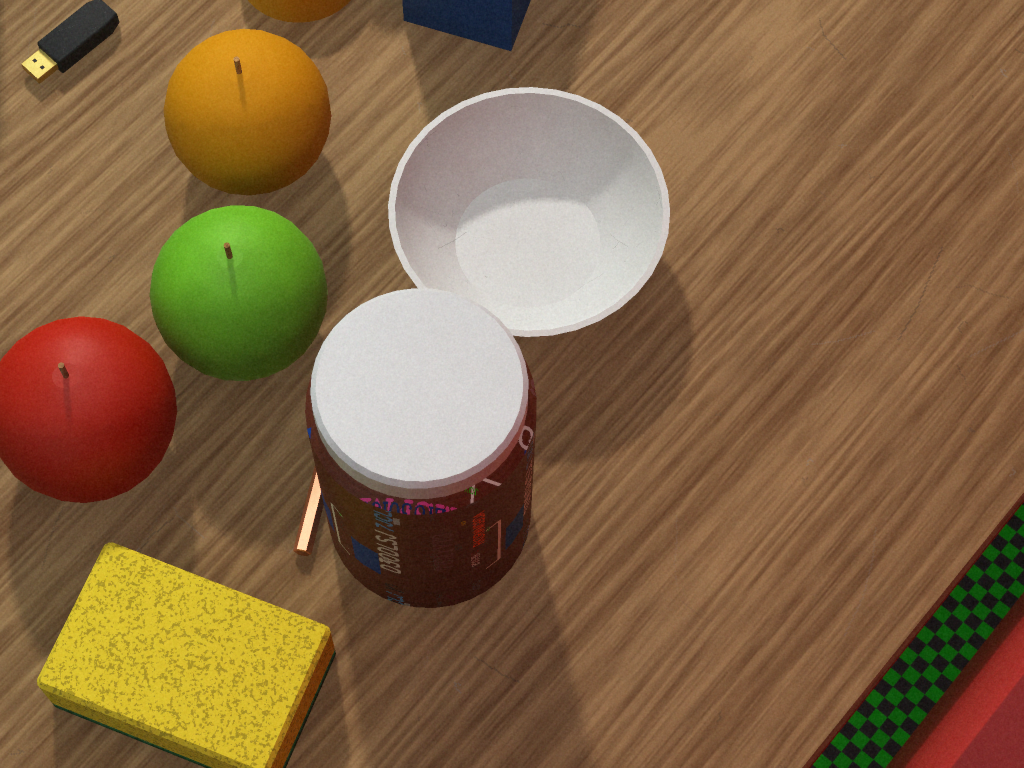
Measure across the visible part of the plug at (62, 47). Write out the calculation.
True span ≈ 4.9 cm
Opposite edges: (29, 74), (110, 9)
Apparent span = sqrt((110 - 29)^2 + (74 - 9)^2) = 104 px
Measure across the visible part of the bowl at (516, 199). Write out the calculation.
True span ≈ 12.2 cm
Opposite edges: (409, 146), (654, 269)
Apparent span = sqrt((654 - 409)^2 + (269 - 146)^2) = 274 px
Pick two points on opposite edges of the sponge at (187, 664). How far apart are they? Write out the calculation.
True span ≈ 10.3 cm
Opposite edges: (68, 617), (309, 713)
Apparent span = sqrt((309 - 68)^2 + (713 - 617)^2) = 259 px
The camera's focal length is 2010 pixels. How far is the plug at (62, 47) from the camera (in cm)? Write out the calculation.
Depth = focal length * true span / apparent span = 2010 * 4.9 / 104 = 94.7 cm
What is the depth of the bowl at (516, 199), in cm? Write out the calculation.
Depth = focal length * true span / apparent span = 2010 * 12.2 / 274 = 89.5 cm
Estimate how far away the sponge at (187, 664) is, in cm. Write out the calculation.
Depth = focal length * true span / apparent span = 2010 * 10.3 / 259 = 79.9 cm
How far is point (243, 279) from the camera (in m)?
0.826
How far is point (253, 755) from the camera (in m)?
0.783
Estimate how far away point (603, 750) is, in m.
0.820
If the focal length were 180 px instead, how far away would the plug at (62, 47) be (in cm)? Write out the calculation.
Depth = focal length * true span / apparent span = 180 * 4.9 / 104 = 8.5 cm
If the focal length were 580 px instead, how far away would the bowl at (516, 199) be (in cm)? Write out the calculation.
Depth = focal length * true span / apparent span = 580 * 12.2 / 274 = 25.8 cm
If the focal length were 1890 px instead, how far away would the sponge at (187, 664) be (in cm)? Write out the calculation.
Depth = focal length * true span / apparent span = 1890 * 10.3 / 259 = 75.2 cm
